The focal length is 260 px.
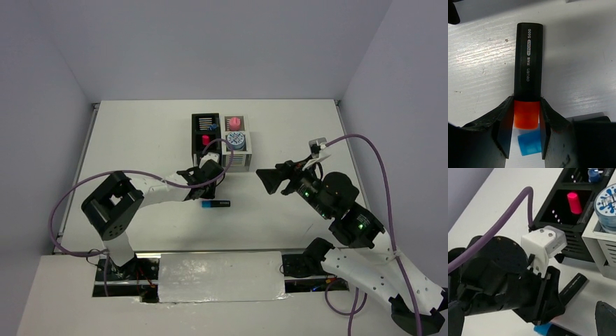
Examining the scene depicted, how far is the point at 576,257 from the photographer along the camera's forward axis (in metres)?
0.52

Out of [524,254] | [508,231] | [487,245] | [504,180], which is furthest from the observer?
[504,180]

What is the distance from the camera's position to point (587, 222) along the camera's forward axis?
16.06 inches

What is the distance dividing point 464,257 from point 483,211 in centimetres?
58.6

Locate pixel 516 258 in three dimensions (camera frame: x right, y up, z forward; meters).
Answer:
(-0.018, -0.009, 0.312)

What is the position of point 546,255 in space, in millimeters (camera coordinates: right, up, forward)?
(21, -6, 369)

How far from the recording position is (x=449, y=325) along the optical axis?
0.411 ft

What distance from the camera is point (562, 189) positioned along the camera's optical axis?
47.7 cm

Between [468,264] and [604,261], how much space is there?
0.877ft

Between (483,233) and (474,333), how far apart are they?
11.96 inches

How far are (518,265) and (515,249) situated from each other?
2.1 cm

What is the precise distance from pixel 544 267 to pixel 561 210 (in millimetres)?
173

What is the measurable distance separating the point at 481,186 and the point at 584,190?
1.783 ft

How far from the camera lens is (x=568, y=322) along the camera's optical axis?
0.46 meters

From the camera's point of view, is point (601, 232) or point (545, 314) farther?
point (545, 314)

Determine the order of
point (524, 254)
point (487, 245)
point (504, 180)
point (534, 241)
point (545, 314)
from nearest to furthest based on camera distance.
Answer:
point (487, 245), point (524, 254), point (534, 241), point (545, 314), point (504, 180)

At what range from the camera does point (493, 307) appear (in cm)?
34.1

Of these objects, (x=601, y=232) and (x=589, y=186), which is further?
(x=589, y=186)

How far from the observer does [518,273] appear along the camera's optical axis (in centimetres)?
30.3

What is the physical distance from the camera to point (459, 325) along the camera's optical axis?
14.1 cm

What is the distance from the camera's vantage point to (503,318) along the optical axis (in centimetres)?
54.1

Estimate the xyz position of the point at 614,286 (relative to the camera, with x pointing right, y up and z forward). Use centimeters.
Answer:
(15.0, -6.2, 45.9)

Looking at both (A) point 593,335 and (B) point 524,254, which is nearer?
(B) point 524,254
